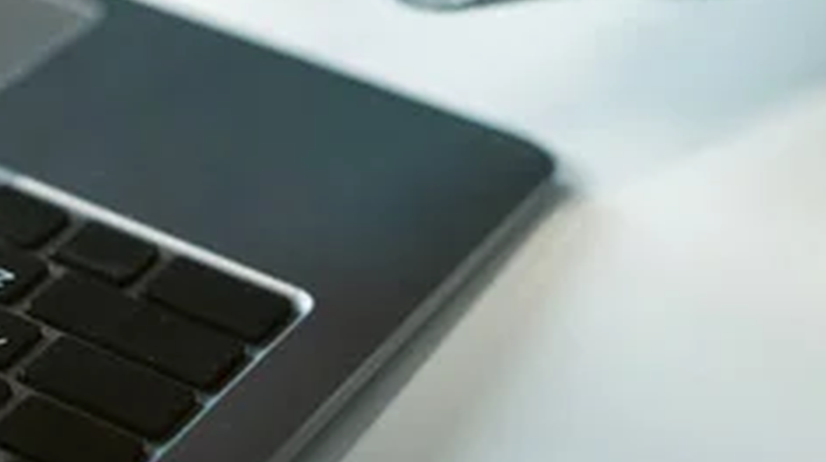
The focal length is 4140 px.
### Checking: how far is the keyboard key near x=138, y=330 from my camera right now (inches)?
28.1

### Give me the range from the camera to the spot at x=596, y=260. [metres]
0.779

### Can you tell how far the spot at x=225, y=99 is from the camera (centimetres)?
80.6

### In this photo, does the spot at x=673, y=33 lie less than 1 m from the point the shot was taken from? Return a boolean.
true

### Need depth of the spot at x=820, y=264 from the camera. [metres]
0.783

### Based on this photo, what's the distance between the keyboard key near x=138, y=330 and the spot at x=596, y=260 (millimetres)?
111

